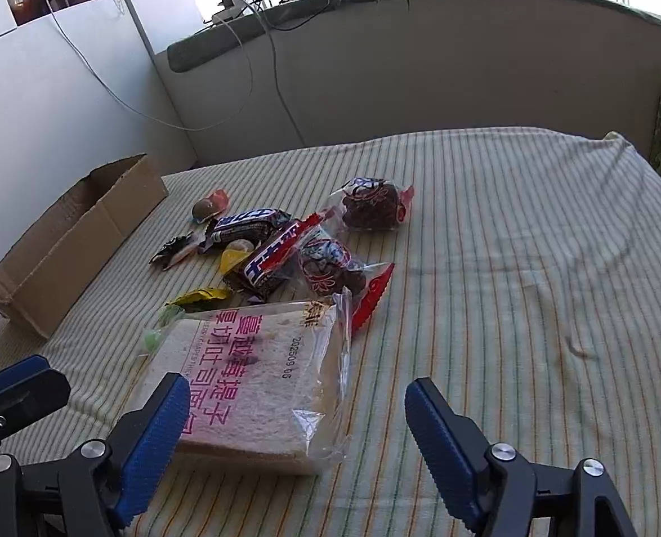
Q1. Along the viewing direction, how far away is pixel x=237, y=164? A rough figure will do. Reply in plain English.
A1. Approximately 42 cm.

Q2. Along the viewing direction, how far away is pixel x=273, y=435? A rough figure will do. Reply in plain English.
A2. Approximately 12 cm.

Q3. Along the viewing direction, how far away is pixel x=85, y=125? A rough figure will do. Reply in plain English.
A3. Approximately 50 cm.

